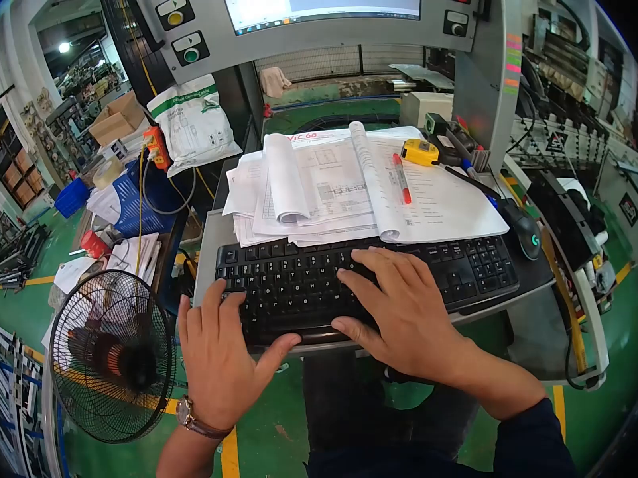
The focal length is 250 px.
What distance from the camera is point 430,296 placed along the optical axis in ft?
0.782

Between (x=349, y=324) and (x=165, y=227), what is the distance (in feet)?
2.836

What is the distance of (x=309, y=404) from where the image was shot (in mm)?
550

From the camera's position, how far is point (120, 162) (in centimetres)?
64.7

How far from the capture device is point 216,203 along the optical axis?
0.449 meters

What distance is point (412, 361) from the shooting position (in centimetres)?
21.2

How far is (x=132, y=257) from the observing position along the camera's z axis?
730 millimetres

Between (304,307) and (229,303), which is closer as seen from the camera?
(229,303)

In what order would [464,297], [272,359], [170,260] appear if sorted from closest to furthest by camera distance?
[272,359] → [464,297] → [170,260]

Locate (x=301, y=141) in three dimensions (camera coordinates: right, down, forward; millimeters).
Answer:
(-37, -210, 501)

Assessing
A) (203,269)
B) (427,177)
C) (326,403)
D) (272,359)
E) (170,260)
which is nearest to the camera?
(272,359)

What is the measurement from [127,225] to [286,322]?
0.906m

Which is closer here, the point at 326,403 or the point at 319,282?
the point at 319,282

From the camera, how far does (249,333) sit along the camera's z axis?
11.01 inches

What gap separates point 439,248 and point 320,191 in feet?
0.656

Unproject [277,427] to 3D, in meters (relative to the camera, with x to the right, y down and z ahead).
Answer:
(-0.202, 1.008, 1.013)

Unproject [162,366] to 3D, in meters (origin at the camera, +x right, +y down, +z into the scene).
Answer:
(-0.385, 0.321, 0.461)

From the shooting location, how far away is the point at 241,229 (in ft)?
1.177

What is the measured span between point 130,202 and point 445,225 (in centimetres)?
94.7

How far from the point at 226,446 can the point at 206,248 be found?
132.8 centimetres

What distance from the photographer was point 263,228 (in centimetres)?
34.8

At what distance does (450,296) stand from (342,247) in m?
0.158
